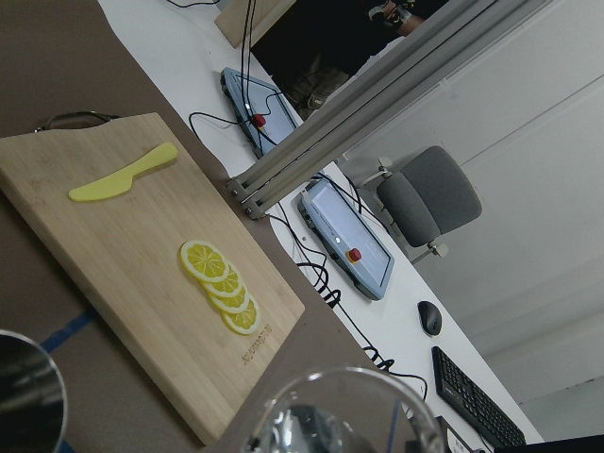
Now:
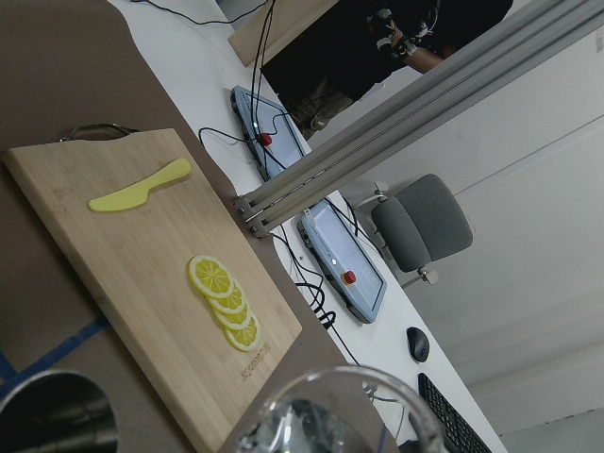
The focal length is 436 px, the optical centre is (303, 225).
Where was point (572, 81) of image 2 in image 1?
[575, 38]
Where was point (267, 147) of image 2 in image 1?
[261, 128]
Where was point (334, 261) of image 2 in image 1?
[338, 240]
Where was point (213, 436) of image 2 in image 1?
[215, 422]
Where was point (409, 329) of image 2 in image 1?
[420, 304]
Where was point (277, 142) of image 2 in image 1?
[272, 123]
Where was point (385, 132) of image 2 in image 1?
[375, 98]
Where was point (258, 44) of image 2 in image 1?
[244, 24]
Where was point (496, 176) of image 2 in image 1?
[502, 142]
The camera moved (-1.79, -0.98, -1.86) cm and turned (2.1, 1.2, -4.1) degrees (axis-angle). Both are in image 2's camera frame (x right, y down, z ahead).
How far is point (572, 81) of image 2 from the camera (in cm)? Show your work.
In image 1: (575, 38)
Lens distortion: small
Without the rotation = (575, 38) rotated by (-2.1, -1.2, 4.1) degrees = (571, 78)
Parallax in y = 78 - 81 = -3 px, too small to triangulate
Estimated depth ≈ 207.6 cm
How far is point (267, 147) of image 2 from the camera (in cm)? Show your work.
In image 1: (261, 128)
Lens distortion: small
Without the rotation = (261, 128) rotated by (-2.1, -1.2, 4.1) degrees = (259, 141)
Parallax in x = 259 - 267 = -8 px, too small to triangulate
Estimated depth ≈ 101.1 cm
